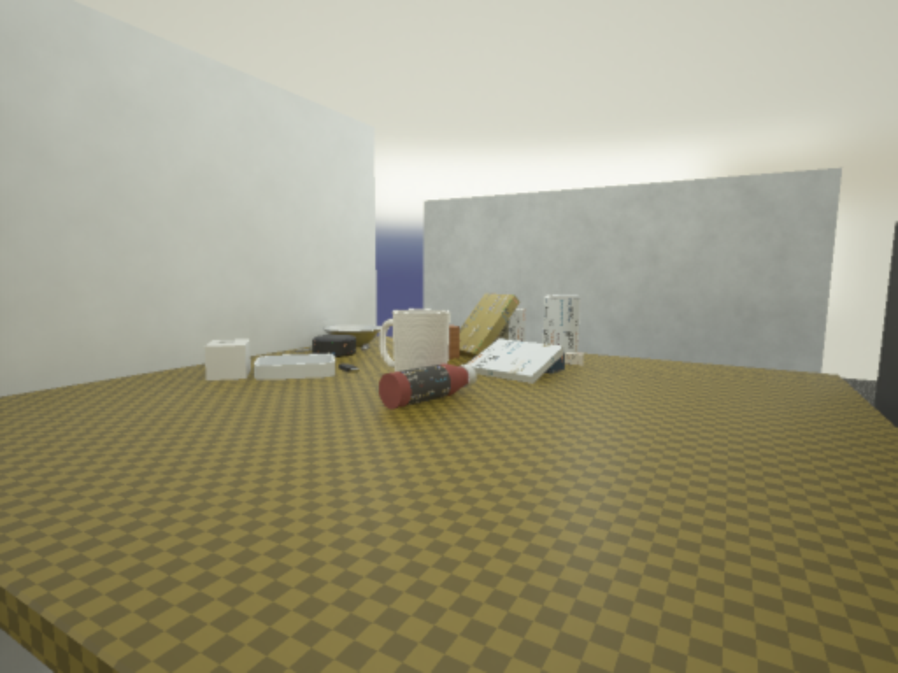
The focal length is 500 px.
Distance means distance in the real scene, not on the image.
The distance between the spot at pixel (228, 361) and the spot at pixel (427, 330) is 31.4 cm.
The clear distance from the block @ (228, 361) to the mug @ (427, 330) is 20.1 cm.
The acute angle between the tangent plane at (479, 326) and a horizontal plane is 48°.
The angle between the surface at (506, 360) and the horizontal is 20°.
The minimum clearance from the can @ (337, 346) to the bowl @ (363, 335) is 1.7 cm.
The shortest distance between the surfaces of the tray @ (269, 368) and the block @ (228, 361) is 1.1 cm.
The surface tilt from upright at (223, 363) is 0°.
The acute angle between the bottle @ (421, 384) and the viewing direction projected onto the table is 45°.
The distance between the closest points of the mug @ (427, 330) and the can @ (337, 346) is 22.1 cm.
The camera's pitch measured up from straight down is 83°.
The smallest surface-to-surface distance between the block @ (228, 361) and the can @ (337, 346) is 15.4 cm.
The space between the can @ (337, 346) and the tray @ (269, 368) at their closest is 9.1 cm.
